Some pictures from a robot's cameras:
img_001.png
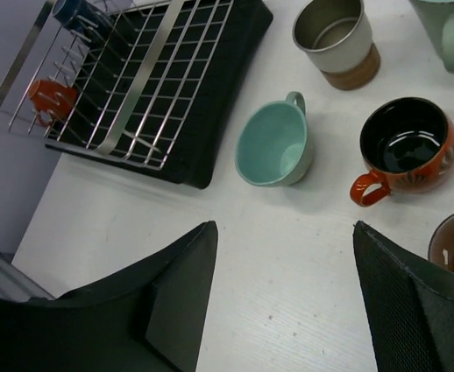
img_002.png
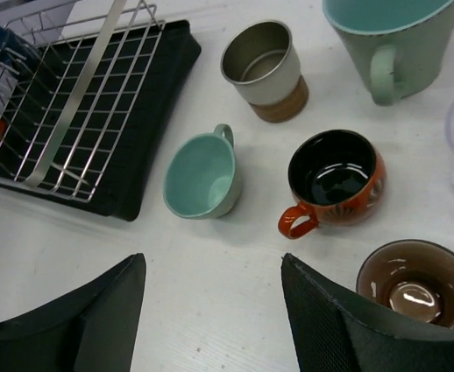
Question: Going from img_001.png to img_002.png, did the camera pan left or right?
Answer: Right

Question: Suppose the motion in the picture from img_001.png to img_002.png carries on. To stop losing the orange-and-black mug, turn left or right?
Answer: Left

